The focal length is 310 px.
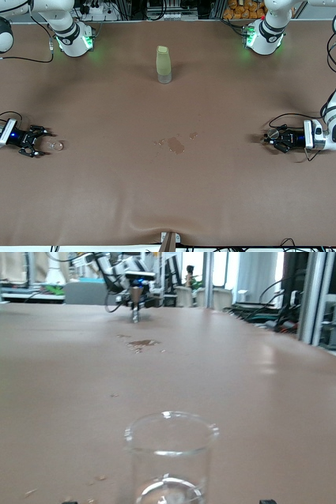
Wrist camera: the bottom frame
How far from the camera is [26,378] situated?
45.2 cm

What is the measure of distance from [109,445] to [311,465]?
6.87 inches

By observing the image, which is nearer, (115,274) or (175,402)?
(175,402)

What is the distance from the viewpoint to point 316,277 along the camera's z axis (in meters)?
0.681

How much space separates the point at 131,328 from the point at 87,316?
1.191 ft

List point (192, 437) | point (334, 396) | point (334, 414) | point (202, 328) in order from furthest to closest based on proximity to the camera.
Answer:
point (202, 328) → point (334, 396) → point (334, 414) → point (192, 437)

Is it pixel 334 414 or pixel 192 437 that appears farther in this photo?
pixel 334 414

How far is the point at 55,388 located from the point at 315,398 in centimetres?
35.0

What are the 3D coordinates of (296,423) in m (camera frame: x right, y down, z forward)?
(0.141, 0.049, 0.324)

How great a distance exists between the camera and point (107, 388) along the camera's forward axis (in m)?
0.422

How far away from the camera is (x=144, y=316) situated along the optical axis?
1.277 metres

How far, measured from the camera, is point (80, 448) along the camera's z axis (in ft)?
0.874

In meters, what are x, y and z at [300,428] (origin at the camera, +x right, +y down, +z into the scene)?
(0.139, 0.053, 0.311)

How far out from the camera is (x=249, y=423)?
322 mm

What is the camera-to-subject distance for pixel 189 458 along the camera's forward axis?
25.3cm

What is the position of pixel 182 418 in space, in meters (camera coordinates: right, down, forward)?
(0.016, 0.044, 0.331)

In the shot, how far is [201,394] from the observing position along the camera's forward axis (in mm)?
405

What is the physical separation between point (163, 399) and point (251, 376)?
0.181m

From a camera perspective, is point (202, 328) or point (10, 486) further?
point (202, 328)

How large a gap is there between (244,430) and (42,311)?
1.274 meters

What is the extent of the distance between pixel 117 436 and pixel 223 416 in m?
0.120

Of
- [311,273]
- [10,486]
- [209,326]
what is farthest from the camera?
[209,326]

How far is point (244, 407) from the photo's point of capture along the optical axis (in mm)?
362
